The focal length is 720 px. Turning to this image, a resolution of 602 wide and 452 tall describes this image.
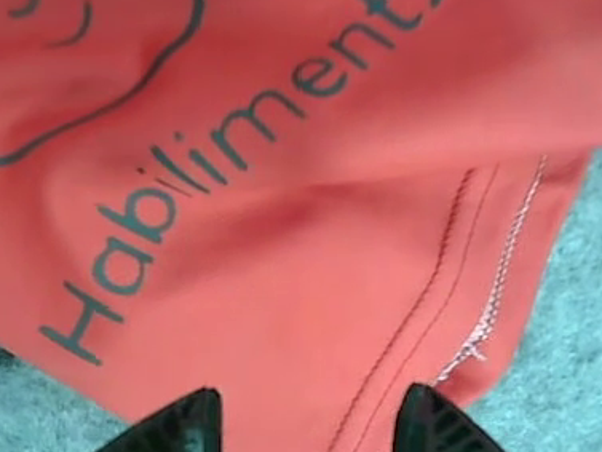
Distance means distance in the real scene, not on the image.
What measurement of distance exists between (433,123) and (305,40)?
0.130 ft

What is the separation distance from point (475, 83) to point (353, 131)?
1.32 inches

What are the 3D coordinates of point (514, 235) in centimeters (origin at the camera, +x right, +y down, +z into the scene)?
(5.9, 0.3, 19.7)

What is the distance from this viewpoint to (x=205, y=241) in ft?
0.631

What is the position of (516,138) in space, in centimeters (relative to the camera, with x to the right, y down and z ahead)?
(5.7, -2.3, 19.1)

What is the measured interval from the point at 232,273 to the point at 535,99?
0.300ft

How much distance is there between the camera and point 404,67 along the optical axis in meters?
0.190

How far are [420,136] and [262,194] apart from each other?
0.145ft

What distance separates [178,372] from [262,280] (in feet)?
0.111

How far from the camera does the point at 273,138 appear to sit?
188mm

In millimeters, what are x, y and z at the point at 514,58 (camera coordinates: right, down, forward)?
(55, -43, 188)

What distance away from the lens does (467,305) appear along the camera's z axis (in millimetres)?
199

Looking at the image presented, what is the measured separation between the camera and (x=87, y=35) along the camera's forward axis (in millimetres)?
188

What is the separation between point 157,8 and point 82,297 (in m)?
0.076

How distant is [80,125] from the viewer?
0.186 meters

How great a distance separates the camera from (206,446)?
0.118m

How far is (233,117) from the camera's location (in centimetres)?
18.8

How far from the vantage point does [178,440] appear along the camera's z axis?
0.113 m
